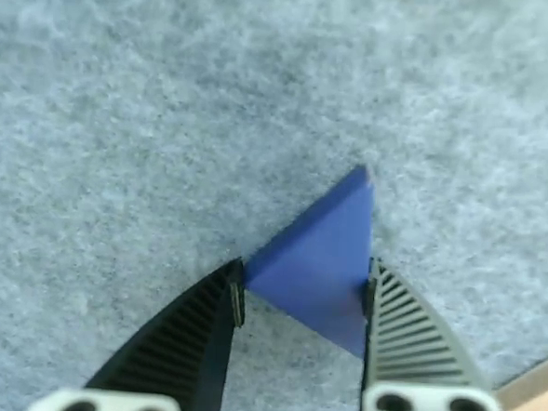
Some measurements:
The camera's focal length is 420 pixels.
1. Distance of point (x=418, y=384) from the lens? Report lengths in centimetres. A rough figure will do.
8
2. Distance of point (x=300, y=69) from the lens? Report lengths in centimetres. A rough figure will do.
8
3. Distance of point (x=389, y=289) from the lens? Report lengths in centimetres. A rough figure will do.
10
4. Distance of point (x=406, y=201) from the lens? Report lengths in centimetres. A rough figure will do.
10
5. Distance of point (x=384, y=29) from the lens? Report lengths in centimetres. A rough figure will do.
8
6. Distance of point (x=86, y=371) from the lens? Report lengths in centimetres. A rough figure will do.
16
